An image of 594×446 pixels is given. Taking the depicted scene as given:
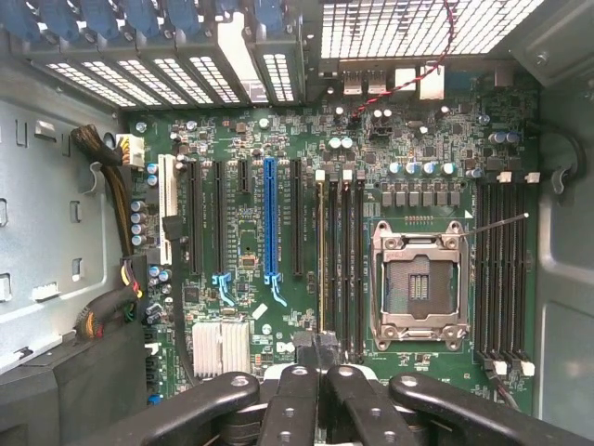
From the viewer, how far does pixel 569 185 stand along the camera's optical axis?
10.03 inches

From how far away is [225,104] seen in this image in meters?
0.28

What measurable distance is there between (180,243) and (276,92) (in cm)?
13.7

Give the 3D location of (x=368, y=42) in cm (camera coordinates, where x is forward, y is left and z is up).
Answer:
(22.6, -4.5, 11.6)

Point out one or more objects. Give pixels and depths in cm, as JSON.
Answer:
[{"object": "ram", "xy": [322, 260], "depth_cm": 28.9}, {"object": "motherboard", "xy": [278, 269], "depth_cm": 29.6}]

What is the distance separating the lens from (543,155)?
278mm

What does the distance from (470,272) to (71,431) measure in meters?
0.29

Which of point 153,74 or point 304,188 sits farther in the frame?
point 304,188

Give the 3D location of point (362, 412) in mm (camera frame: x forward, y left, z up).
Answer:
(84, -15, -43)

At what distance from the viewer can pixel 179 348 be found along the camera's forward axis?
11.69 inches

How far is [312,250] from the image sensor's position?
0.962ft

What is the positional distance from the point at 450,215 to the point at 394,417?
23.3 centimetres

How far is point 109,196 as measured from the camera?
28.2 cm

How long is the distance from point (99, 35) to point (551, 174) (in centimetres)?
30.9

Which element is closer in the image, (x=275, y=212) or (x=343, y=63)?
(x=343, y=63)

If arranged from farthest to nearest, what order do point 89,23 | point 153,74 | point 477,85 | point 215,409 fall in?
point 477,85 → point 153,74 → point 89,23 → point 215,409

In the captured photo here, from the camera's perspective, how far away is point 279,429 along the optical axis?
2.99 inches

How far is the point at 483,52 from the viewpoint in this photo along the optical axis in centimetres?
24.3
